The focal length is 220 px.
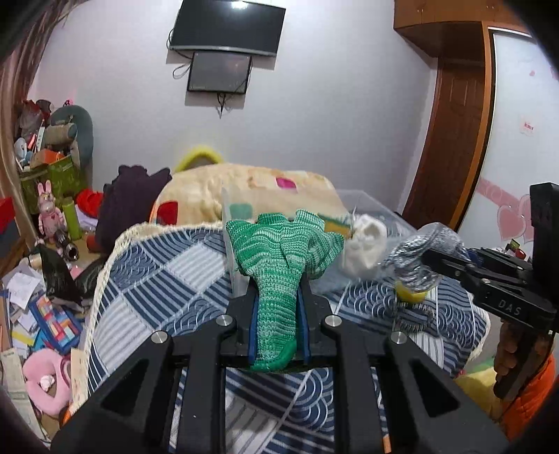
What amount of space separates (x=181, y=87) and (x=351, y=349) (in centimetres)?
157.8

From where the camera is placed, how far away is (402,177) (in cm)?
207.9

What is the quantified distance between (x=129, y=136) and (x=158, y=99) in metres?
0.330

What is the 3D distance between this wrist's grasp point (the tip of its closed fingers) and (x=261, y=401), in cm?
11.1

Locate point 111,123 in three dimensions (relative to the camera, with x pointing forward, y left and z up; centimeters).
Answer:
(103.4, 118.6, 72.1)

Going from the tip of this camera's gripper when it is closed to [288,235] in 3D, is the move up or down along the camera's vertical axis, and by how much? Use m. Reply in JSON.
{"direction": "up", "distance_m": 0.029}

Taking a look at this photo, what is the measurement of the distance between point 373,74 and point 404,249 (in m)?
1.945

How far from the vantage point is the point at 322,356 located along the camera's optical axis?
6.4cm

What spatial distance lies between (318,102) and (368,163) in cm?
77.1

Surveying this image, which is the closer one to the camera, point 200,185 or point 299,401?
point 299,401

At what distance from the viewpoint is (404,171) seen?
80.62 inches

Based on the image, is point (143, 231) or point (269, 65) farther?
point (269, 65)

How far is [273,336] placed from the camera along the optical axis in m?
0.081

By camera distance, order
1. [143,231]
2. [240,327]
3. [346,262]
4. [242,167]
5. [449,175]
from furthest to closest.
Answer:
[449,175], [242,167], [143,231], [346,262], [240,327]

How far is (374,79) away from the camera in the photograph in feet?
4.650

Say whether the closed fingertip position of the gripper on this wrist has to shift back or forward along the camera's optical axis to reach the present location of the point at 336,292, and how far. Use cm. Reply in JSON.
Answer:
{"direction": "forward", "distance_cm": 12.0}

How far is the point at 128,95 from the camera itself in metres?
0.985

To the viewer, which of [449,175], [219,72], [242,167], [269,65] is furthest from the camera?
[449,175]

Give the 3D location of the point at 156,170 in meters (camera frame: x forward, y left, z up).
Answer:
(1.343, 0.897, 0.404)

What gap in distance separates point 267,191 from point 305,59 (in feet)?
4.884

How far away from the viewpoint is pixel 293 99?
4.519ft

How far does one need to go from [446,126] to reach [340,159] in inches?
48.81

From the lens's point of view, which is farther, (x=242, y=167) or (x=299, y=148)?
(x=299, y=148)

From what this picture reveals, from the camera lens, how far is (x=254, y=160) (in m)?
1.547

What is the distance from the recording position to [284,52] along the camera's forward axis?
1164 millimetres

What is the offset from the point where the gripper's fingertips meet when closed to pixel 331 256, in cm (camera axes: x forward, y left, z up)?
(0.5, -3.3, 1.5)

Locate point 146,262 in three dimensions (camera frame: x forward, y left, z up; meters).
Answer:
(0.254, 0.185, -0.050)
